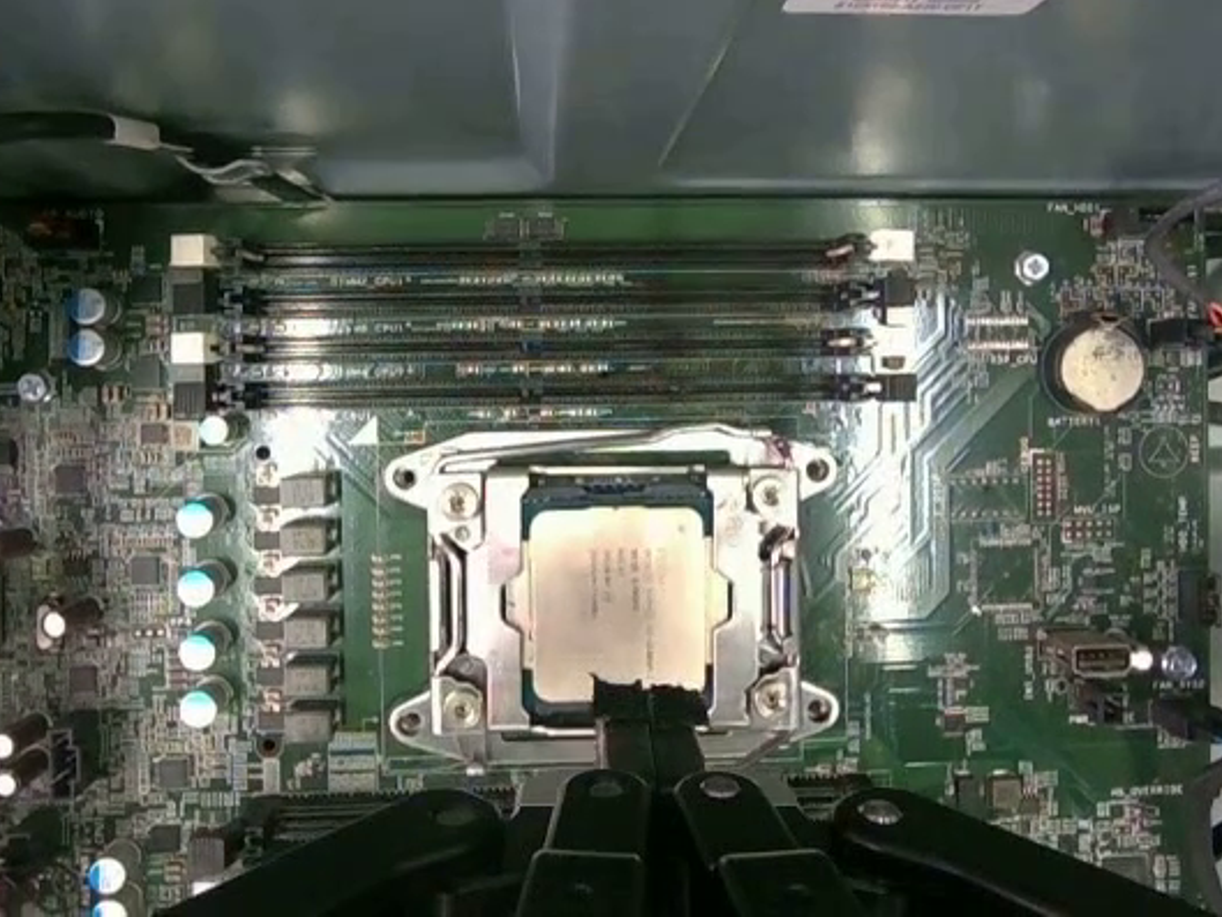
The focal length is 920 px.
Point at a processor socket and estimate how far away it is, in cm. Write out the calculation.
Pixel: (617, 557)
Endpoints: (431, 601), (796, 590)
Size in pixels = √((796 − 431)² + (601 − 590)²) = 365 px
Physical size ≈ 8.3 cm
Depth = focal length × physical size / size in pixels = 920 × 8.3 / 365 = 20.9 cm
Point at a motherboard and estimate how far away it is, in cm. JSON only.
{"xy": [248, 479], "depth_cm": 20.8}
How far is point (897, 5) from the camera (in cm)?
10.8
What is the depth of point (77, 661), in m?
0.21
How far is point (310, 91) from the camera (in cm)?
14.4
